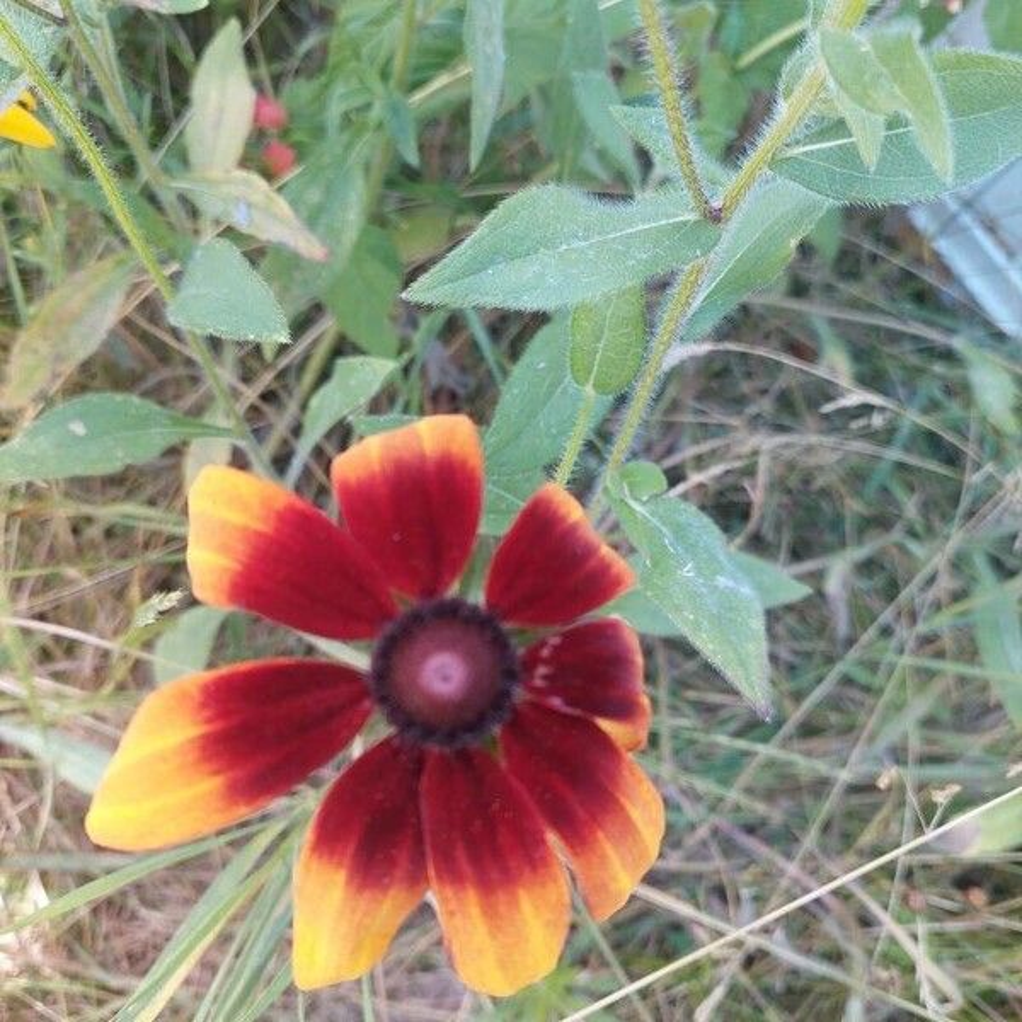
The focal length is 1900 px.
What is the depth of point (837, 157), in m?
0.209
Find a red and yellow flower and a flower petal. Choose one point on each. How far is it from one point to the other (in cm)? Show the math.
Red and yellow flower: at (438, 697), depth ≈ 24.7 cm
Flower petal: at (222, 748), depth ≈ 23.0 cm
Difference in the image plane ≈ 2.6 cm
Depth difference = 24.7 - 23.0 = 1.7 cm
Total distance = √(difference in the image plane² + depth difference²) = √(2.6² + 1.7²) = 3.1 cm
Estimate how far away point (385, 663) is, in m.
0.254
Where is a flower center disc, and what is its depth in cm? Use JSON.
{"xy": [445, 673], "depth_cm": 24.8}
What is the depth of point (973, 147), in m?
0.208
